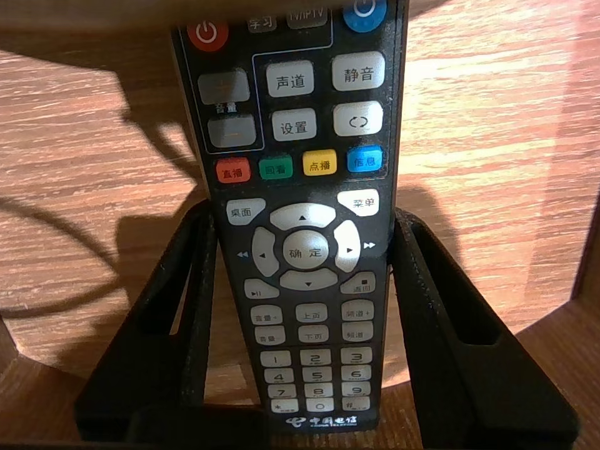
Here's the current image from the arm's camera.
Query: Find the depth of point column 322, row 400. (Unit: centimetres) A rough figure will do.
Result: 15 centimetres
Query: How much more distant than point column 380, row 146 is point column 37, row 345? (Unit: centimetres) A rough figure will do.
Result: 7 centimetres
Query: Tell me the distance from the viewpoint to point column 165, row 363. (Unit: centimetres) A rough figure will do.
Result: 8 centimetres
